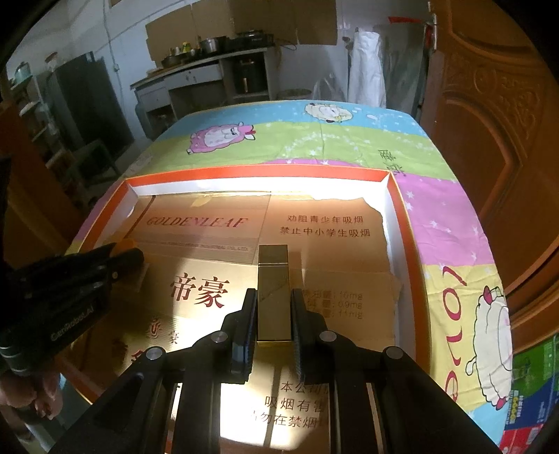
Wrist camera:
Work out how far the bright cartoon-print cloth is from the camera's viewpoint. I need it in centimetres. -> 26.5 cm.
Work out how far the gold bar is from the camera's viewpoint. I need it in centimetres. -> 11.3 cm.
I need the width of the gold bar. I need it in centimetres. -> 1.7 cm.
